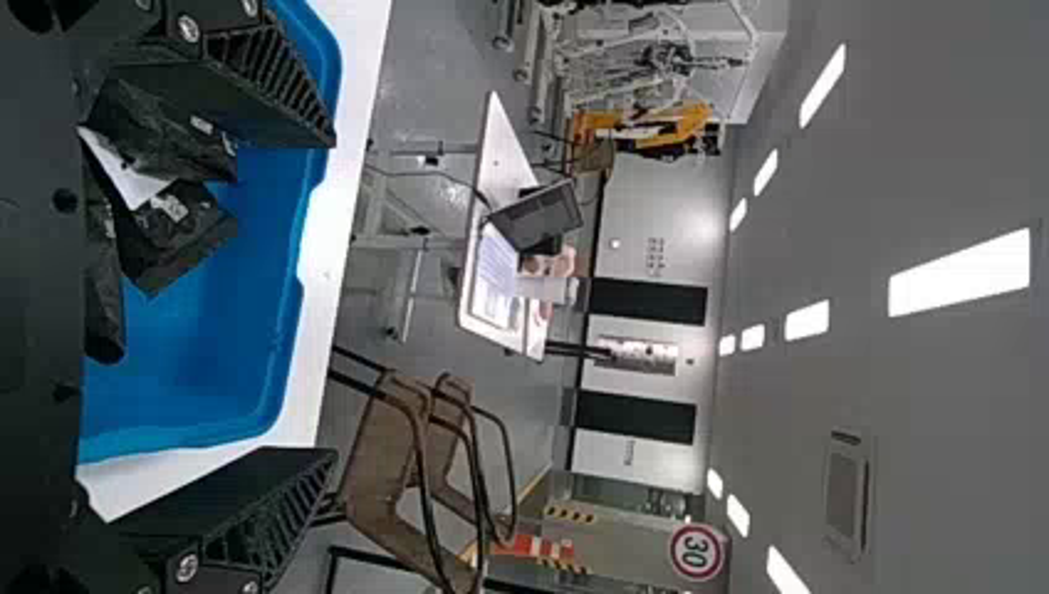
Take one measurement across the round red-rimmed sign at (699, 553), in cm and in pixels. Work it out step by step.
Physical size ≈ 45.0 cm
Edges: (669, 553), (723, 553)
Size in pixels = 723 - 669 = 54 px
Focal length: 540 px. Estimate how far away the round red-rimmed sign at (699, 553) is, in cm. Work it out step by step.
Distance = focal length × physical size / size in pixels = 540 × 45.0 / 54 = 450.0 cm
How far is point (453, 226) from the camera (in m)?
3.18
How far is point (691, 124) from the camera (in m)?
6.23
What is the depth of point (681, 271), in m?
8.38
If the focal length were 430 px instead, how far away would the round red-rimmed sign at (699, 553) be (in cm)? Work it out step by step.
Distance = focal length × physical size / size in pixels = 430 × 45.0 / 54 = 358.3 cm
